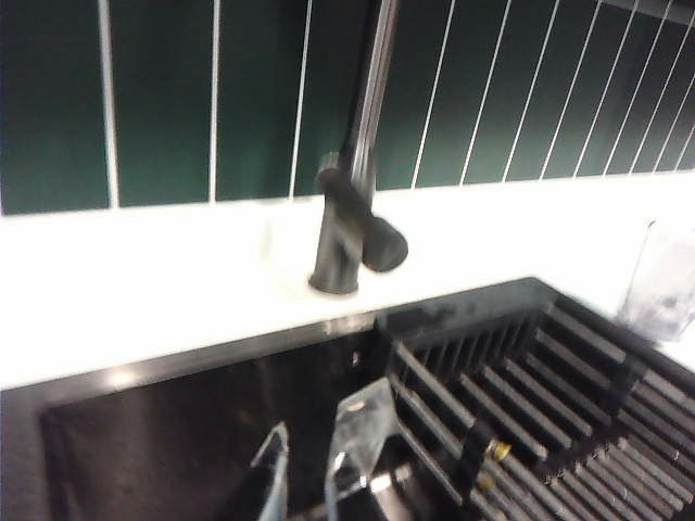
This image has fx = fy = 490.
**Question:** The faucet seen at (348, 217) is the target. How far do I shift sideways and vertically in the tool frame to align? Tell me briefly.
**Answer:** Move the gripper 0.1 cm right and 6.0 cm down.

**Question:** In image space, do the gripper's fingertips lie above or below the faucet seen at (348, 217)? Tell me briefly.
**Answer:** The gripper's fingertips appear below the faucet seen at (348, 217) in the 2D image.

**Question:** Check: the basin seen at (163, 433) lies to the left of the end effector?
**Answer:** Yes.

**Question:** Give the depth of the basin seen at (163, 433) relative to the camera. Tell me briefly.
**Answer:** Approximately 33.2 cm.

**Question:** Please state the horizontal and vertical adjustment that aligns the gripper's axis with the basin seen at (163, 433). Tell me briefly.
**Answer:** It's 12.2 cm left and 18.3 cm down.

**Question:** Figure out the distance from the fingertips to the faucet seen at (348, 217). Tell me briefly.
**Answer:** Looks like 25.7 cm.

